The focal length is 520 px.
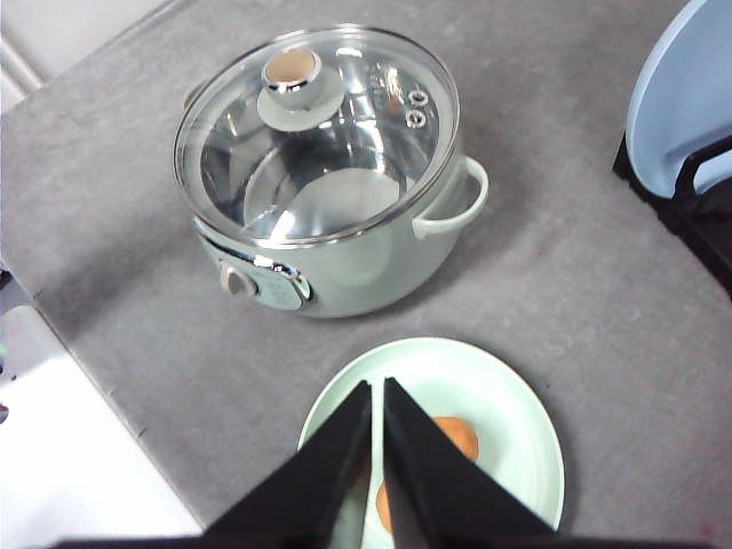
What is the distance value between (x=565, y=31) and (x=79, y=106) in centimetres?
65.5

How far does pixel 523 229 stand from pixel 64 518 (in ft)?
1.590

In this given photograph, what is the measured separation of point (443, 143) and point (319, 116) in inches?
3.84

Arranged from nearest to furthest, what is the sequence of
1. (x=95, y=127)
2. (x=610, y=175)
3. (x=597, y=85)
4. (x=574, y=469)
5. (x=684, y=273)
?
(x=574, y=469)
(x=684, y=273)
(x=610, y=175)
(x=597, y=85)
(x=95, y=127)

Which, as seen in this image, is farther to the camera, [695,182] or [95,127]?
[95,127]

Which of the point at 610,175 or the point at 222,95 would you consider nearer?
the point at 222,95

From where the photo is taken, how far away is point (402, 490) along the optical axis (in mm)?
88

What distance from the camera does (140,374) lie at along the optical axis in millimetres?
496

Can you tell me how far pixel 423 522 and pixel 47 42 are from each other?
1701 mm

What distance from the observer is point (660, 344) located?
0.432m

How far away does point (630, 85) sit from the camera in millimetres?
580

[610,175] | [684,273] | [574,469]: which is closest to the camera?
[574,469]

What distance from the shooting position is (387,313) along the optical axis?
0.486 m

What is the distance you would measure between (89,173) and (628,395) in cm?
64.7

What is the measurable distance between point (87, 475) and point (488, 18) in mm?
685

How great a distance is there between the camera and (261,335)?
496mm

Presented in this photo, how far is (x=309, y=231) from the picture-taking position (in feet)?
1.680

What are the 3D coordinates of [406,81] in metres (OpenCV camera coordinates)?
(0.027, -0.170, 0.461)

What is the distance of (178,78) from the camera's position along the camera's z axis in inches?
28.35

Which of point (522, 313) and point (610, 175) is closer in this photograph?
point (522, 313)

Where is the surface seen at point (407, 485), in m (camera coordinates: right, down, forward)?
(0.005, 0.034, 0.083)

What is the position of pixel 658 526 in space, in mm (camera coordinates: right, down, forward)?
(200, 180, 368)

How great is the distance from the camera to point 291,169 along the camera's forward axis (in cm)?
54.3
